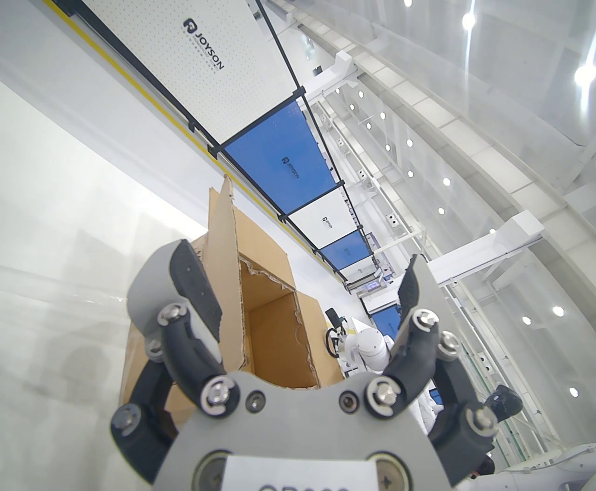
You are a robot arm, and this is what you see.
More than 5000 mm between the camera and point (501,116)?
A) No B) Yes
B
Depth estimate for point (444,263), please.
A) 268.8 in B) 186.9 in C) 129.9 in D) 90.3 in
A
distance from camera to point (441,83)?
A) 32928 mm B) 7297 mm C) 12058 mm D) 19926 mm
B
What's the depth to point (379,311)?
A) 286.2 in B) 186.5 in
A
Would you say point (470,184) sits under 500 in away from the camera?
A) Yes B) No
A
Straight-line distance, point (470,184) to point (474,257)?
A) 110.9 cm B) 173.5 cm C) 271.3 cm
C
